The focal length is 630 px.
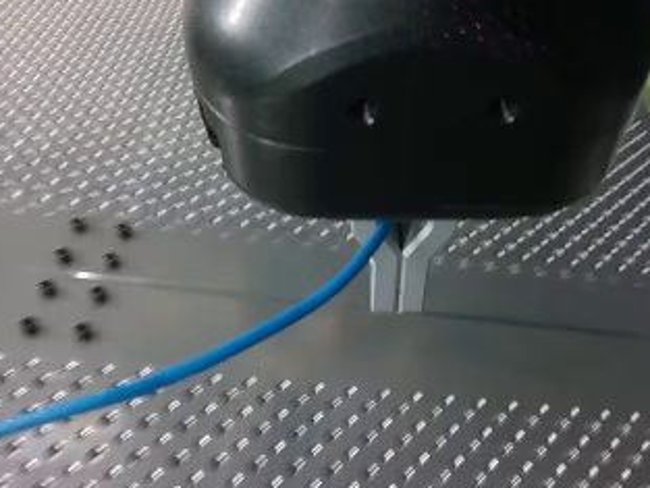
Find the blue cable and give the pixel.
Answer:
(214, 360)

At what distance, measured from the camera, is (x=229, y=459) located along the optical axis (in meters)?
0.328

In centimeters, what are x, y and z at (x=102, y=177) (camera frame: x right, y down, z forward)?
(-16.7, -5.0, 48.7)

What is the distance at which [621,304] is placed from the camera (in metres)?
0.462

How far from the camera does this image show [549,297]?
17.97 inches

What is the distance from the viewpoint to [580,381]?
0.401 meters

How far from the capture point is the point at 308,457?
33.5 cm

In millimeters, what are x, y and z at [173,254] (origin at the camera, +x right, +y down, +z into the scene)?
(-103, 7, 435)

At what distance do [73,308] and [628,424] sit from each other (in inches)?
13.66

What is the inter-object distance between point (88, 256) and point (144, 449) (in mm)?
151

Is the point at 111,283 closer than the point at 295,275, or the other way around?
the point at 111,283

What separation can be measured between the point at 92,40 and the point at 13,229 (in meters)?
0.283

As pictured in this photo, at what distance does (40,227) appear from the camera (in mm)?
437

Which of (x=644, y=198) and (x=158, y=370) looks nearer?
(x=158, y=370)

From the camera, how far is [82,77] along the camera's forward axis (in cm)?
58.5

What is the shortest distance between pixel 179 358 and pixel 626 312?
319 millimetres

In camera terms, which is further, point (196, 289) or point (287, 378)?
point (196, 289)

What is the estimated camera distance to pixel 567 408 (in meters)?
0.384
